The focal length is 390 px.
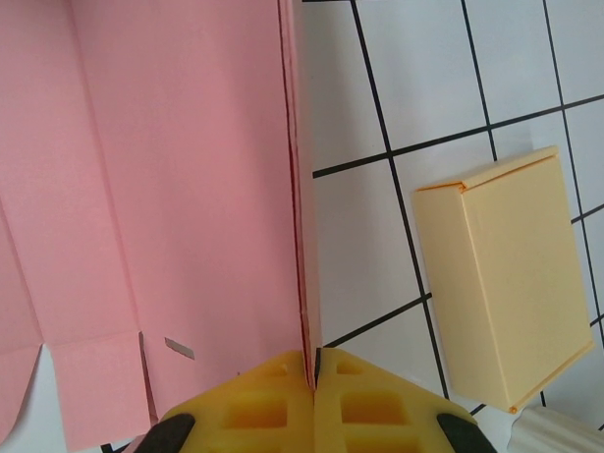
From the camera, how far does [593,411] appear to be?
354mm

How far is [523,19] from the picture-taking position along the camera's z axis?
0.313 m

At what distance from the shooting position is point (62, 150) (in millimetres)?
162

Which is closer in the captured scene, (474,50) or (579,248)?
(474,50)

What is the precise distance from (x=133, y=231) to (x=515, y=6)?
33.4 centimetres

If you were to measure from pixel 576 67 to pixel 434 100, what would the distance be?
18.3 centimetres

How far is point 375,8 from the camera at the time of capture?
247 mm

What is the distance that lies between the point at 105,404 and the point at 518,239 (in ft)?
0.808

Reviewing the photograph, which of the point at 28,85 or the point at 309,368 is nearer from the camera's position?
the point at 309,368

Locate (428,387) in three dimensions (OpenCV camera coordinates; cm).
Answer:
(8.7, 11.1, 26.4)

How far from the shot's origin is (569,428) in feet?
0.920

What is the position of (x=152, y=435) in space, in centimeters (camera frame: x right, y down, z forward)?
(-2.2, 3.1, 5.7)

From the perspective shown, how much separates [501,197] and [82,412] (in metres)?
0.251

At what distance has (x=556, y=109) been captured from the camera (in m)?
0.332

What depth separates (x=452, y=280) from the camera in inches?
9.69

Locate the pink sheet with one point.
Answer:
[179, 187]

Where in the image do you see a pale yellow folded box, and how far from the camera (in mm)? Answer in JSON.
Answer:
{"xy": [507, 286], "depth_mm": 238}

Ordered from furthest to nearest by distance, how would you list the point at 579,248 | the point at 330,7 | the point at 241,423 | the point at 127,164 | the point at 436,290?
1. the point at 579,248
2. the point at 436,290
3. the point at 330,7
4. the point at 127,164
5. the point at 241,423

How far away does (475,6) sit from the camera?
0.947 ft
